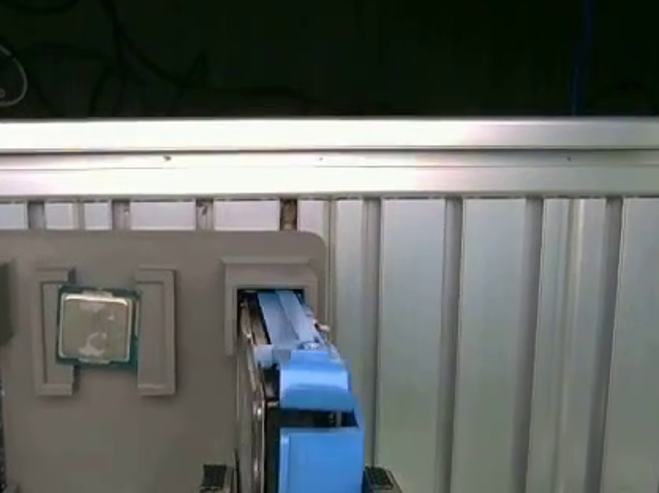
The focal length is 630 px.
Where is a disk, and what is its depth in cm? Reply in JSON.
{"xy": [304, 417], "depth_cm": 15.2}
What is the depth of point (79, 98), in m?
1.09
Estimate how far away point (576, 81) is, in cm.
111.2
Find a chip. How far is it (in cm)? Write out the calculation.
Pixel: (98, 326)
Edges: (58, 324), (137, 328)
Size in pixels = √((137 - 58)² + (328 - 324)²) = 79 px
True size ≈ 3.6 cm
Depth = focal length · true size / size in pixels = 630 · 3.6 / 79 = 28.7 cm
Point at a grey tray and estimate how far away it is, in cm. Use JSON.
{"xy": [98, 465], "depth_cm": 30.9}
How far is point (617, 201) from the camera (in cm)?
30.5
